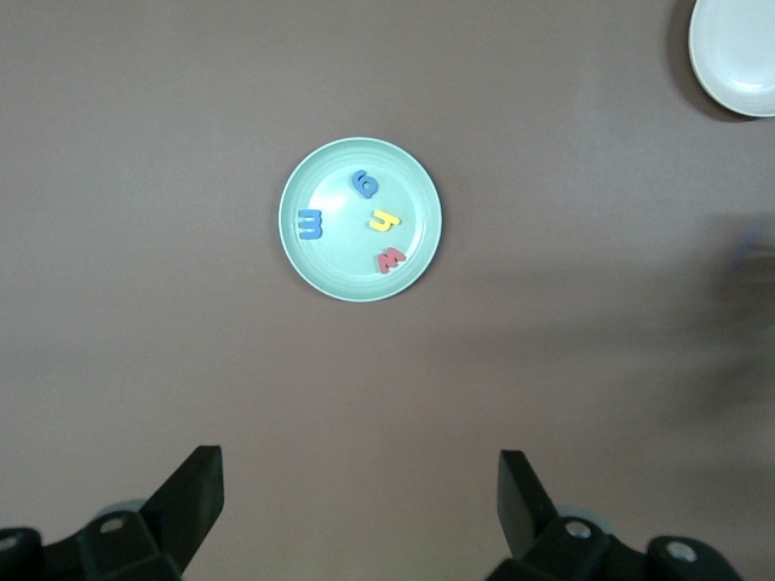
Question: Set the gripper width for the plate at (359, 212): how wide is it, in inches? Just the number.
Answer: 7.8

